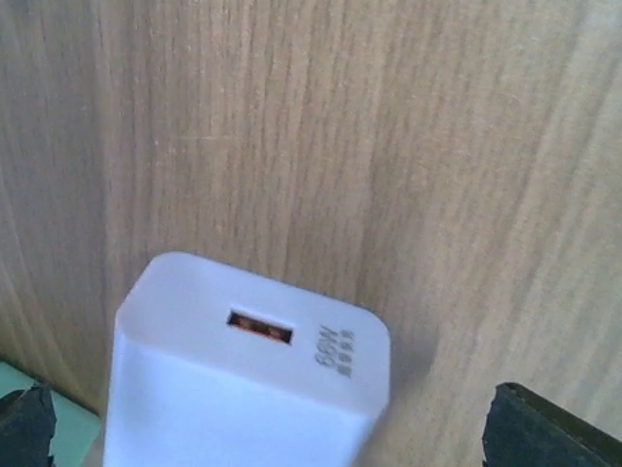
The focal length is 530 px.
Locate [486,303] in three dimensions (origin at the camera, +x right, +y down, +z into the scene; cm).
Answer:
(3.4, 1.4, 10.8)

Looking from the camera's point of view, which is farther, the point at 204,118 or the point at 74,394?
the point at 74,394

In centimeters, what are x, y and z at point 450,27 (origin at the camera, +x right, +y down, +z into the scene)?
(2.1, -3.1, 8.3)

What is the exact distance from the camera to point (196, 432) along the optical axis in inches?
3.83

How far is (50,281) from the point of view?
12.1 centimetres

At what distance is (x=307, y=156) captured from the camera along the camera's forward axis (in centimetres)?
9.7

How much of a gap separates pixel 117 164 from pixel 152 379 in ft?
0.14

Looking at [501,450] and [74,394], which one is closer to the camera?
[501,450]

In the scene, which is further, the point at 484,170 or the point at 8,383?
the point at 8,383

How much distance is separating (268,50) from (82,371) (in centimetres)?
9.9

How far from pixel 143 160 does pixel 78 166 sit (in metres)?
0.01

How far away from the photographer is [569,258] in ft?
0.33

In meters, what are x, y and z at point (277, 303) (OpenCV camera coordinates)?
(-0.007, 0.014, 0.106)

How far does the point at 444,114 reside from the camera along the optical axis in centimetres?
9.0

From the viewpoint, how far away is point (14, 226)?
0.11 metres

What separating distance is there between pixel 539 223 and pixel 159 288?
0.07 meters

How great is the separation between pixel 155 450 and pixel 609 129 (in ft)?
0.32

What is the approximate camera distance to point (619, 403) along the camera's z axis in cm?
11.6

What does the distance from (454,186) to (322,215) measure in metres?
0.02

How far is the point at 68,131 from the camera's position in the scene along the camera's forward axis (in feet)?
0.33

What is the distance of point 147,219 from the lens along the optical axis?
0.356 ft
